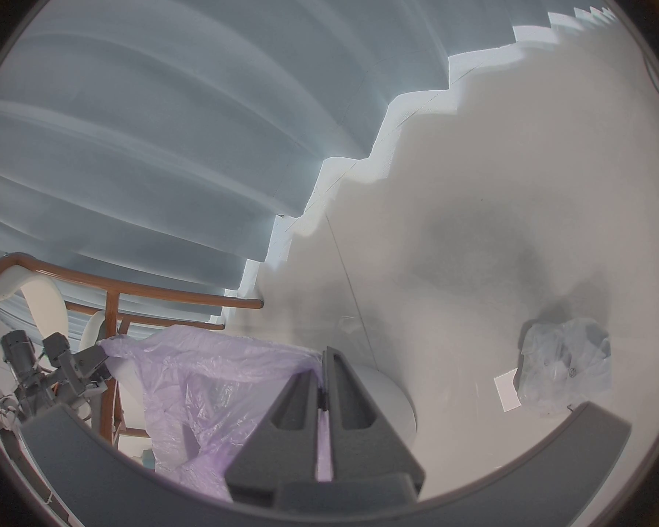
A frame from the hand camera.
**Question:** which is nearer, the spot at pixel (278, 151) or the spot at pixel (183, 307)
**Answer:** spot at pixel (278, 151)

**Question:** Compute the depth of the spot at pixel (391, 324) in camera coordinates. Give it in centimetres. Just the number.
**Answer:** 27.9

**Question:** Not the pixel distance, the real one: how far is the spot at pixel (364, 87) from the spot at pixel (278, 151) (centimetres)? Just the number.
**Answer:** 21.8

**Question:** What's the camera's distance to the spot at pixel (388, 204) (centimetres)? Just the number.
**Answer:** 31.6

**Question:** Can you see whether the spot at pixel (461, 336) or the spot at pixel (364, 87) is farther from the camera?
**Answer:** spot at pixel (364, 87)

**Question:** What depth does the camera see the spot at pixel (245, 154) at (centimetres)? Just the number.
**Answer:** 32.1

